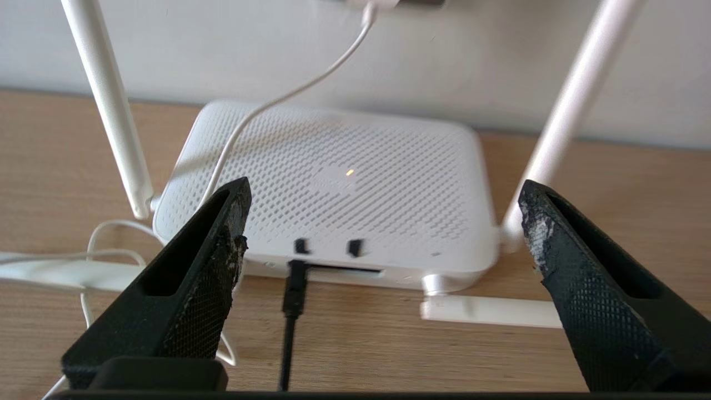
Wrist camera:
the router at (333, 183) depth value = 22.7 centimeters.
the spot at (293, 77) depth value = 30.4 centimeters.
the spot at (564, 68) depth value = 31.7 centimeters.
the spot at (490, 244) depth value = 21.3 centimeters.
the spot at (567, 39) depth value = 29.6 centimeters.
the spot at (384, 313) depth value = 22.0 centimeters.
